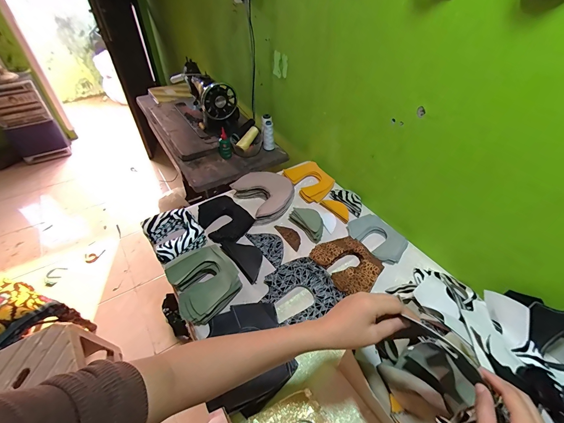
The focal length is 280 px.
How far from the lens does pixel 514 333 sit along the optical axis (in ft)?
1.721

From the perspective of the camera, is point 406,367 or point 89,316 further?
point 89,316

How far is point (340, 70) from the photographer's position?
0.770 meters

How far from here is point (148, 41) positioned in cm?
210.9

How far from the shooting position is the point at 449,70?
1.775 feet

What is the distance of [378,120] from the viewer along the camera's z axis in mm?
722

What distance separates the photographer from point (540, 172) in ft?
1.610

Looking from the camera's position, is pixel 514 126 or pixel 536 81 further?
pixel 514 126

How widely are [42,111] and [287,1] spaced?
2161 millimetres

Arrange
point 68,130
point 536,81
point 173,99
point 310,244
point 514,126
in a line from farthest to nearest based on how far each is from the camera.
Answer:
point 68,130
point 173,99
point 310,244
point 514,126
point 536,81

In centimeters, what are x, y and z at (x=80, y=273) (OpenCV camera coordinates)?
(-110.7, 33.9, 152.6)

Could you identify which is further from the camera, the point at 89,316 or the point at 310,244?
the point at 89,316

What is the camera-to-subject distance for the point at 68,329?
93.2 cm

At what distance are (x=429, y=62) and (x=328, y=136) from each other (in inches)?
14.66

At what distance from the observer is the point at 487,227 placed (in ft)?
1.945

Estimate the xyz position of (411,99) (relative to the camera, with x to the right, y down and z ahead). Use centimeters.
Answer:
(29.1, -25.1, 62.3)

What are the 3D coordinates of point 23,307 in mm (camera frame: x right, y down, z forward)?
(-942, 349, 1011)

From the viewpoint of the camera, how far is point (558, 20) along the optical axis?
396 millimetres

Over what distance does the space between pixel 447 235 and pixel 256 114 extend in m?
0.892

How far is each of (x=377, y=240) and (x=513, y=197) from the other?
0.314 metres

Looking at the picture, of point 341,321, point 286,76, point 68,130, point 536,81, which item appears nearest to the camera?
point 341,321

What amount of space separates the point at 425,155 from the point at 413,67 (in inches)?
7.79

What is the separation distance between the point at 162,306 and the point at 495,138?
1.399 meters
